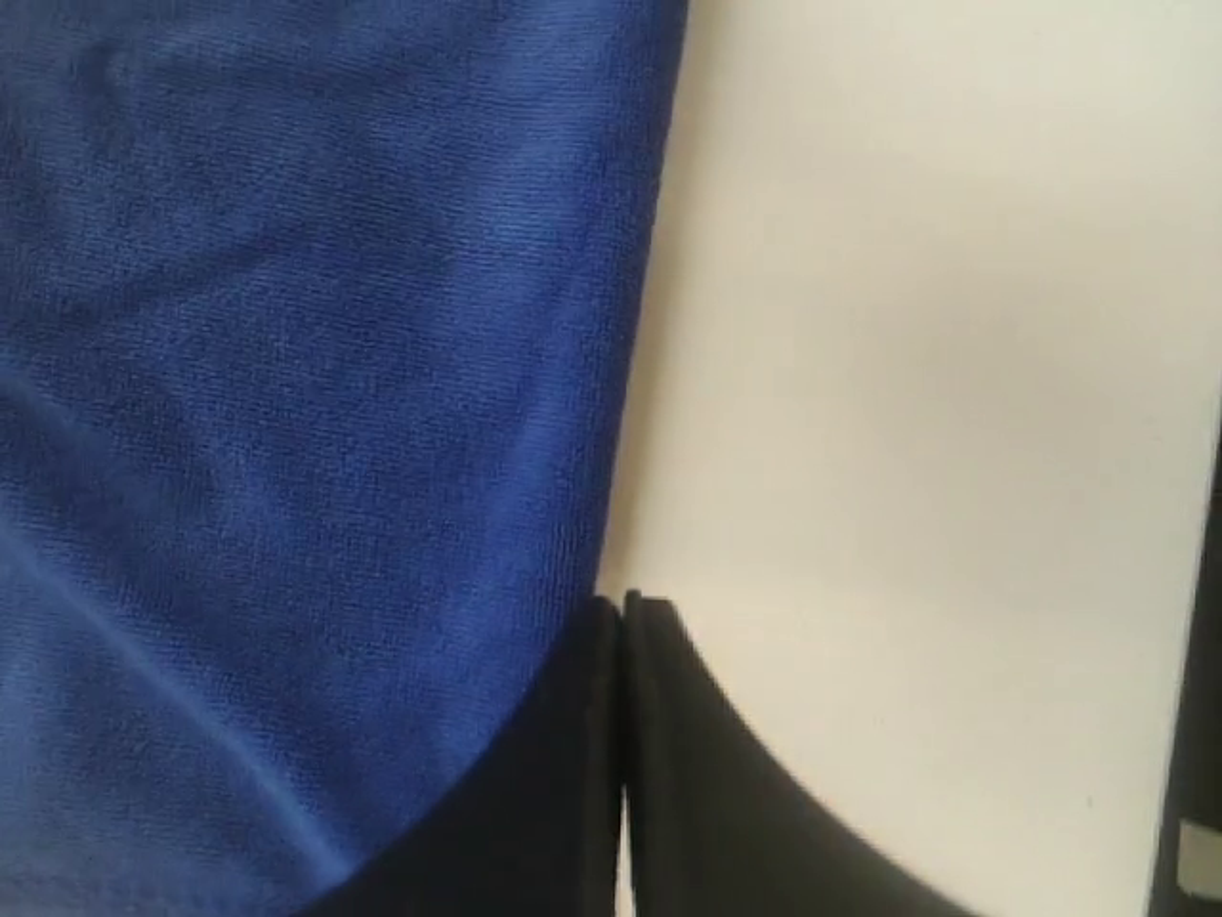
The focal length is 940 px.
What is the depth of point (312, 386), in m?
0.185
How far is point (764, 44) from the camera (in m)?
0.197
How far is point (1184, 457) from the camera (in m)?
0.195
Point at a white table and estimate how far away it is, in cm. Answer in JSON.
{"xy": [917, 344], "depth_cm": 19.4}
